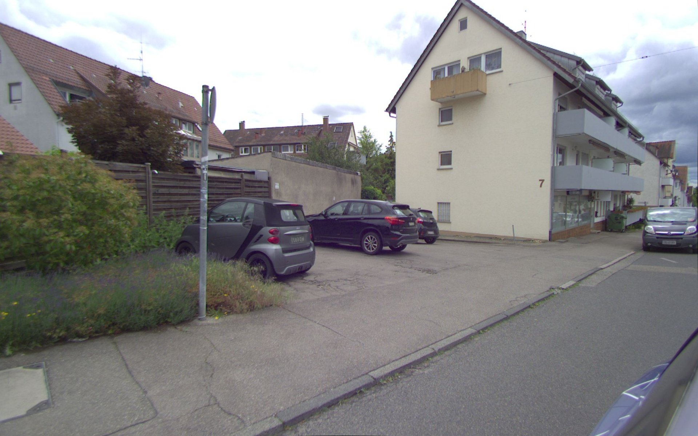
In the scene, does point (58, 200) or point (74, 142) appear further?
point (74, 142)

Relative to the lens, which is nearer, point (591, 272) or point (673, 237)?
point (591, 272)

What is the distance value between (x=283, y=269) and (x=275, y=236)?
61 cm

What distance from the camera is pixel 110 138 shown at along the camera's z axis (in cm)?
762

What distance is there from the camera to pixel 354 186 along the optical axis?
25.5 metres

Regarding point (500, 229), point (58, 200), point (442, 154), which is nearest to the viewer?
point (58, 200)

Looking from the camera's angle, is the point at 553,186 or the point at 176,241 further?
the point at 553,186

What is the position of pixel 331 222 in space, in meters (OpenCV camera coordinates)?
(-0.43, 0.27, 11.56)

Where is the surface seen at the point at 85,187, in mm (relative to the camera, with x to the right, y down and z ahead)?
(-3345, -332, 4670)

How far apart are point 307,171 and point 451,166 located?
1040 cm

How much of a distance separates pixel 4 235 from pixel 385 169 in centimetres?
5884

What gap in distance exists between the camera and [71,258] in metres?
4.89

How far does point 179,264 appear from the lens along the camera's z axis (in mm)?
4837

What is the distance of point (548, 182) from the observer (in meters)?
18.8

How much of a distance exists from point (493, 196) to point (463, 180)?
78.2 inches

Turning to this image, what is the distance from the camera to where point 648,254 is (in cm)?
1358

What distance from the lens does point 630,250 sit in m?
14.8

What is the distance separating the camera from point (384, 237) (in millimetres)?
10464

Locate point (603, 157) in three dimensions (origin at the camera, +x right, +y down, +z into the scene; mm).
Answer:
(17897, -3771, 24894)

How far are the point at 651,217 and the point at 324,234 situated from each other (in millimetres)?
15055

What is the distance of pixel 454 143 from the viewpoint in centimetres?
2253

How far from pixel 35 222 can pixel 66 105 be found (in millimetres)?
4584

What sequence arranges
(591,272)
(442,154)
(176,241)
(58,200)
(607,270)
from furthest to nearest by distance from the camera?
(442,154) > (607,270) > (591,272) > (176,241) > (58,200)
